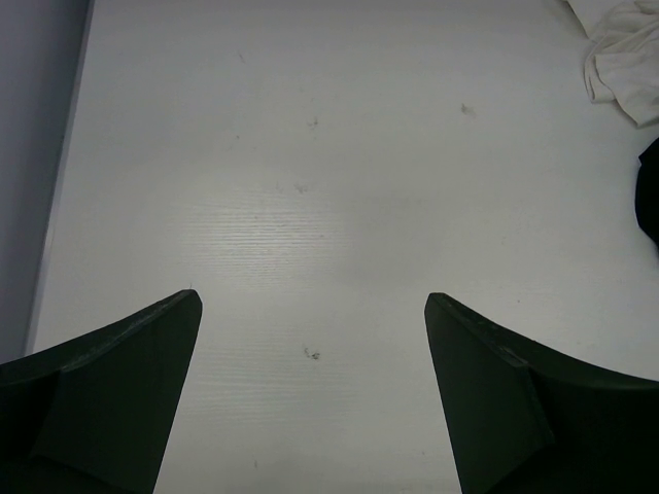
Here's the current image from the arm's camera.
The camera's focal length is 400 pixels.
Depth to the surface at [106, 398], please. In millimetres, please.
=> 90 millimetres
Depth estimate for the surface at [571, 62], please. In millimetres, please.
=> 537 millimetres
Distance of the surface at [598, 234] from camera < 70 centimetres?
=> Yes
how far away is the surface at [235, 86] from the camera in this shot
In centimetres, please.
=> 49.6 centimetres
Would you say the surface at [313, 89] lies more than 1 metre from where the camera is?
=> No
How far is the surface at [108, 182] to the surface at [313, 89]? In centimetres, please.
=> 26.8 centimetres
